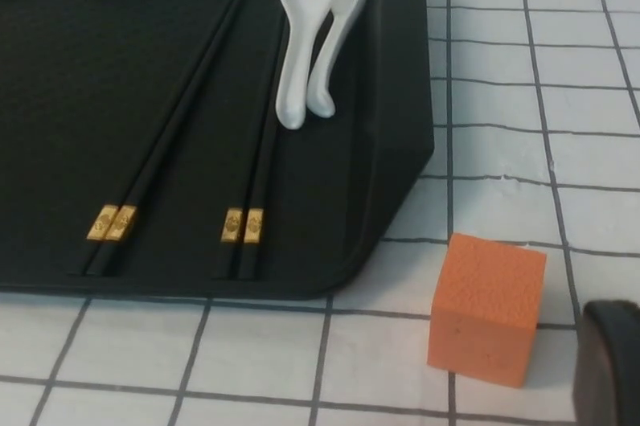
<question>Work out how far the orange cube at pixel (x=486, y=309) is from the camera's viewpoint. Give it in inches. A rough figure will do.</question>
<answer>approximately 9in</answer>
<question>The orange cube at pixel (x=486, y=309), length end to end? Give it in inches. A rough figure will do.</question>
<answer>approximately 2in</answer>
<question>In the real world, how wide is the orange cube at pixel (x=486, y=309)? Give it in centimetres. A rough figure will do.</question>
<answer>approximately 3cm</answer>
